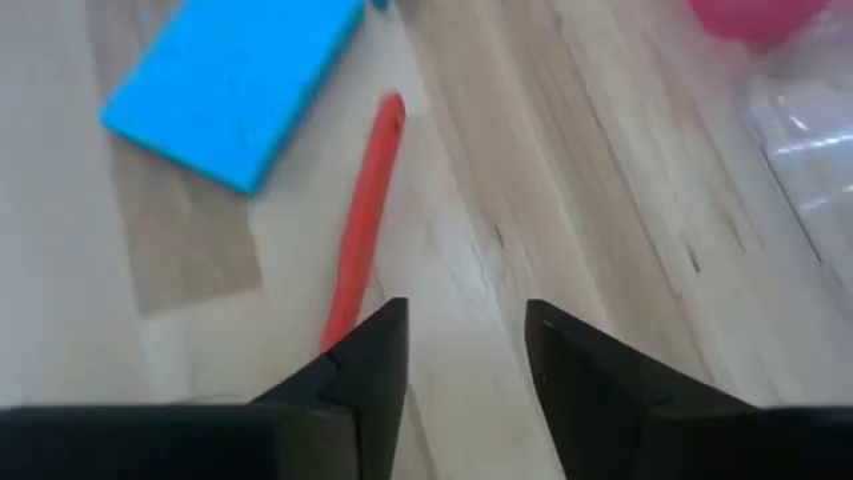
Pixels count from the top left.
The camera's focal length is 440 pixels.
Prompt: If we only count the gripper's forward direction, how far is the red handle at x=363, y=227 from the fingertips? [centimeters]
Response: 7.5 cm.

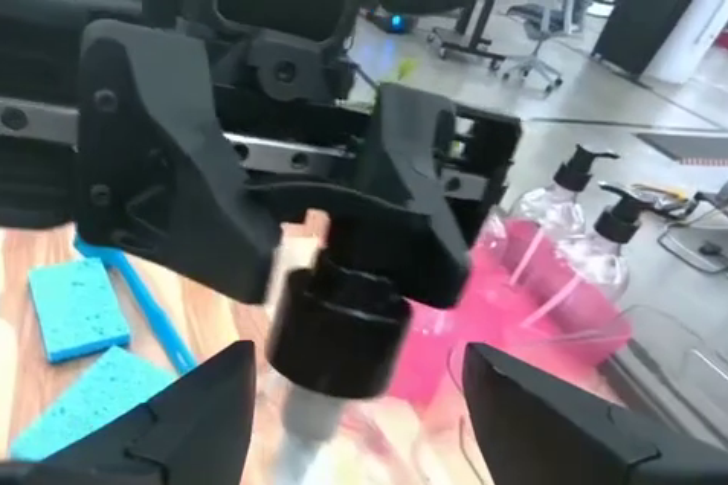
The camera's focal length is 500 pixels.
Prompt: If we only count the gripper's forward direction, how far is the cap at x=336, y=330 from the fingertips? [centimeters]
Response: 0.8 cm.

